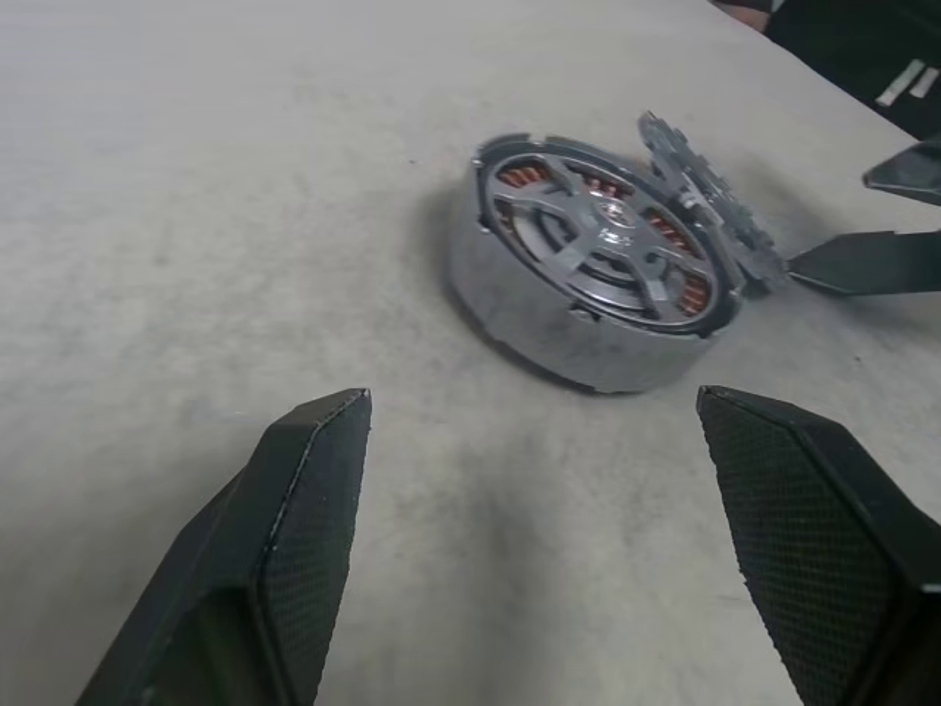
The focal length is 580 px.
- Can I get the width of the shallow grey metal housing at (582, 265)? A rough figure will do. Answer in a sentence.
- The shallow grey metal housing at (582, 265) is roughly 8 cm across.
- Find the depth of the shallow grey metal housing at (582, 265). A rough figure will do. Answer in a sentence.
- From the lens, the shallow grey metal housing at (582, 265) is about 16 cm away.
